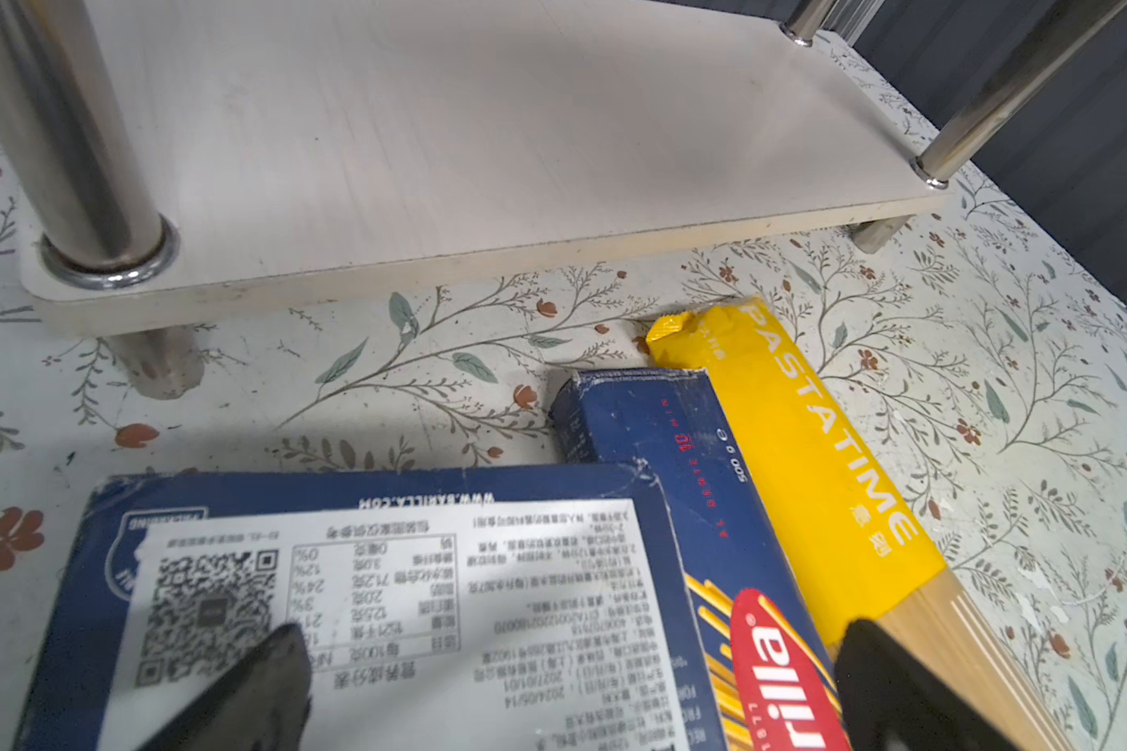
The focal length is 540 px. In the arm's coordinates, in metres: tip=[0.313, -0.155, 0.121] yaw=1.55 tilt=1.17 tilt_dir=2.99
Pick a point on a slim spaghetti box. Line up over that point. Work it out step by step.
Slim spaghetti box: pixel (686, 462)
Going straight down, the gripper lands at: (522, 689)
Offset right in the image ≈ 0.070 m
Offset up in the image ≈ 0.080 m
Image right, in the arm's axes = (cos(yaw), sin(yaw)) = (cos(1.55), sin(1.55)) = (0.021, 1.000)
Image up, in the arm's axes = (-sin(yaw), cos(yaw)) = (-1.000, 0.021)
Move = offset right * image right + offset up * image up = 0.070 * (0.021, 1.000) + 0.080 * (-1.000, 0.021) = (-0.079, 0.072) m
Goal = tip + move = (0.313, -0.155) + (-0.079, 0.072) = (0.234, -0.083) m
Length of the move = sqrt((-0.079)^2 + 0.072^2) = 0.107 m
Lined up to begin with (within 0.02 m)? 0.107 >= 0.02, so no
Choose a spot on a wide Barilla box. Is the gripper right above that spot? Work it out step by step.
Wide Barilla box: pixel (387, 636)
Going straight down, the gripper lands at: (522, 689)
Offset right in the image ≈ -0.031 m
Offset up in the image ≈ 0.007 m
Image right, in the arm's axes = (cos(yaw), sin(yaw)) = (cos(1.55), sin(1.55)) = (0.021, 1.000)
Image up, in the arm's axes = (-sin(yaw), cos(yaw)) = (-1.000, 0.021)
Move = offset right * image right + offset up * image up = -0.031 * (0.021, 1.000) + 0.007 * (-1.000, 0.021) = (-0.008, -0.031) m
Goal = tip + move = (0.313, -0.155) + (-0.008, -0.031) = (0.305, -0.186) m
Length of the move = sqrt((-0.008)^2 + (-0.031)^2) = 0.032 m
Lined up (within 0.02 m)? 0.032 >= 0.02, so no
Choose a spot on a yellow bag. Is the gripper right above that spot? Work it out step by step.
Yellow bag: pixel (811, 446)
Going straight down, the gripper lands at: (522, 689)
Offset right in the image ≈ 0.147 m
Offset up in the image ≈ 0.106 m
Image right, in the arm's axes = (cos(yaw), sin(yaw)) = (cos(1.55), sin(1.55)) = (0.021, 1.000)
Image up, in the arm's axes = (-sin(yaw), cos(yaw)) = (-1.000, 0.021)
Move = offset right * image right + offset up * image up = 0.147 * (0.021, 1.000) + 0.106 * (-1.000, 0.021) = (-0.103, 0.149) m
Goal = tip + move = (0.313, -0.155) + (-0.103, 0.149) = (0.210, -0.006) m
Length of the move = sqrt((-0.103)^2 + 0.149^2) = 0.181 m
Lined up (within 0.02 m)? 0.181 >= 0.02, so no
